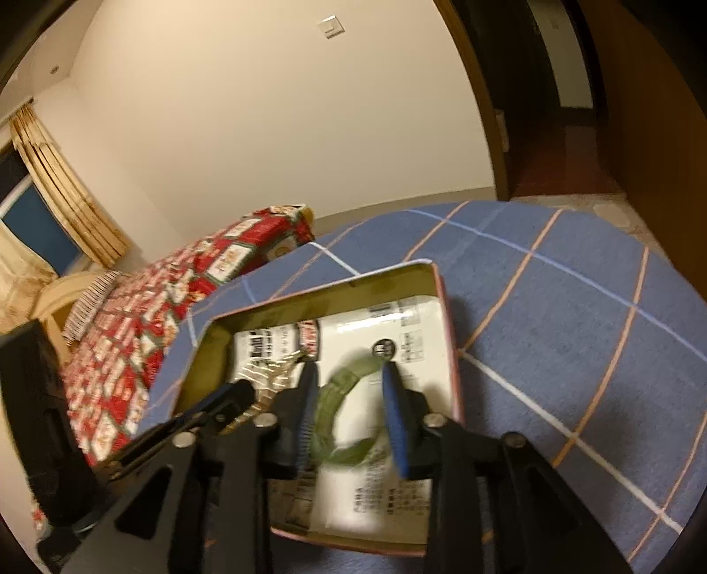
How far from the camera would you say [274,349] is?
0.22 metres

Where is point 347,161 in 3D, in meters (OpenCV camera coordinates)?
(0.007, -0.675, 1.187)

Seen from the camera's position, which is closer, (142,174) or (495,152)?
(495,152)

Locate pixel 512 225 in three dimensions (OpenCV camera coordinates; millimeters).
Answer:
(135, -61, 184)

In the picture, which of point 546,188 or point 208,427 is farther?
point 546,188

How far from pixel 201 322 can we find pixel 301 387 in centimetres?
25.0

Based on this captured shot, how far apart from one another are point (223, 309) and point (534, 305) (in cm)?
30.8

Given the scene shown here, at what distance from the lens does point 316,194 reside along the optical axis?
138.2 cm

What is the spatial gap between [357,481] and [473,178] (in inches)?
51.36

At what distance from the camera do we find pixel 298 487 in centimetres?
13.4

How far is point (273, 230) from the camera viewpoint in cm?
46.8

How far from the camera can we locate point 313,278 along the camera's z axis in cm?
26.0

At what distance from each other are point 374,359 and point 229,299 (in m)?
0.21

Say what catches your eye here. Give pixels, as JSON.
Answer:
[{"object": "green bracelet", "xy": [327, 411]}]

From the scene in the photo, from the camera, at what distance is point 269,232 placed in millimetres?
461

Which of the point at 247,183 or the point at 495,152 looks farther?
the point at 247,183

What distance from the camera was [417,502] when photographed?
104 millimetres

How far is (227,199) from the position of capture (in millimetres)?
1539
